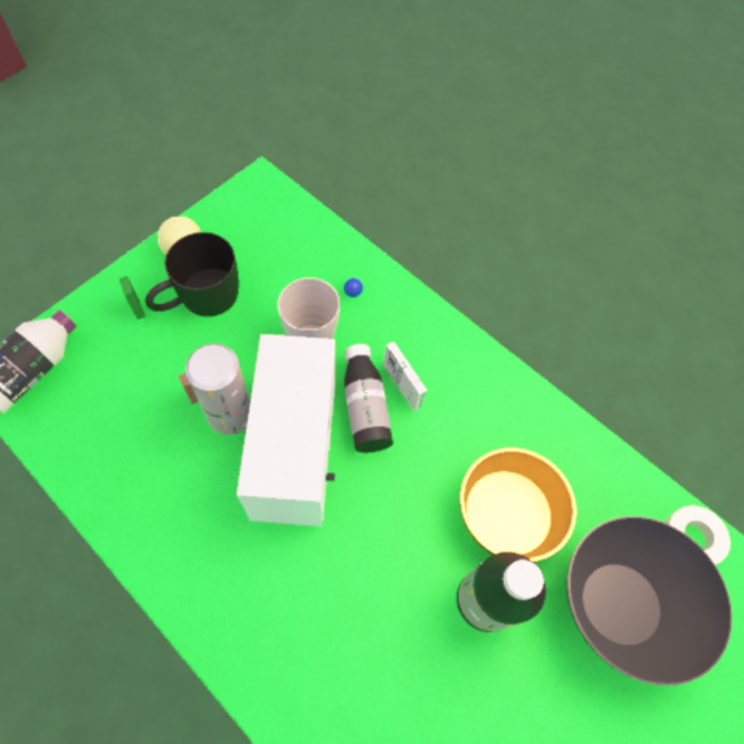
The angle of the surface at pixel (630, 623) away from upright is 90°.
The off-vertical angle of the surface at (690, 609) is 33°.
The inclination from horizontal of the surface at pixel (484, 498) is 0°.
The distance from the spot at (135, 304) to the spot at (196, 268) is 10 cm.
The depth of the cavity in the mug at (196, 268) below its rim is 7 cm.
